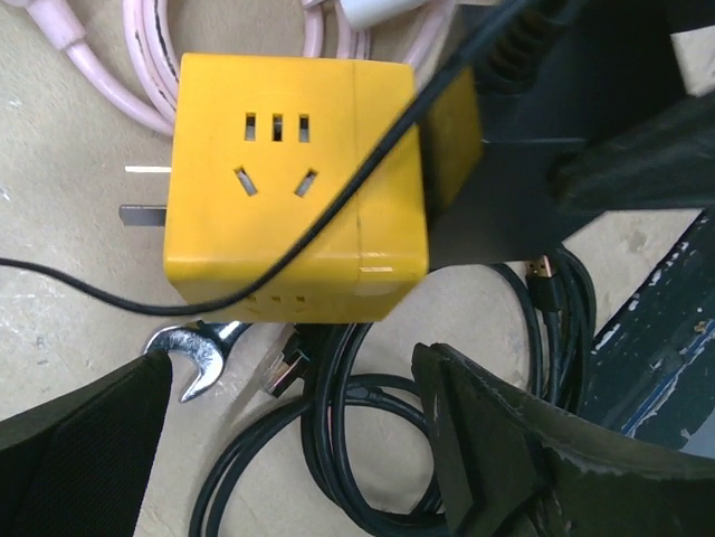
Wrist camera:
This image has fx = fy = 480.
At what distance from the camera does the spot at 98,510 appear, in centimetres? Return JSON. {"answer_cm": 9.7}
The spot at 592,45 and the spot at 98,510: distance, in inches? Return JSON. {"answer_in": 5.2}
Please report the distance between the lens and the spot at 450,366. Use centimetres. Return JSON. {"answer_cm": 13.5}
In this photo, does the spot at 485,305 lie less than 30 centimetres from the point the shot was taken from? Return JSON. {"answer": true}
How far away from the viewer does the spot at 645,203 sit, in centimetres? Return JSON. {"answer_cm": 8.7}
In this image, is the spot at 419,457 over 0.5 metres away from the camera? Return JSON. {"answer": false}
